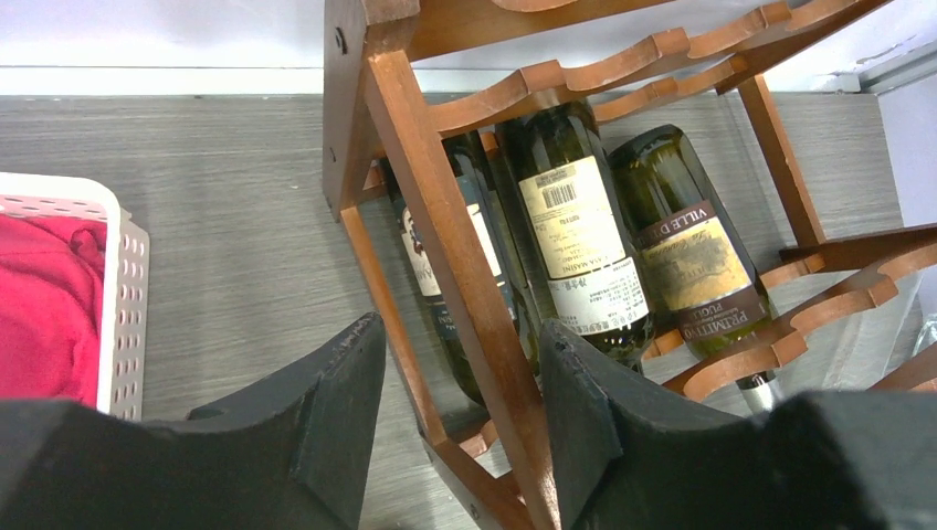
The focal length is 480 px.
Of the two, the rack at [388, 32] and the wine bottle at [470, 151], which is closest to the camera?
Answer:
rack
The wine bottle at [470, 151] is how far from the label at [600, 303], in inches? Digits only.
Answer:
5.6
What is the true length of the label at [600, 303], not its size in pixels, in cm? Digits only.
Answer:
12.3
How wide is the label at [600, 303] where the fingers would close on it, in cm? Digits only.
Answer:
5.5
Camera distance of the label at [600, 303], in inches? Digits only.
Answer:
13.6
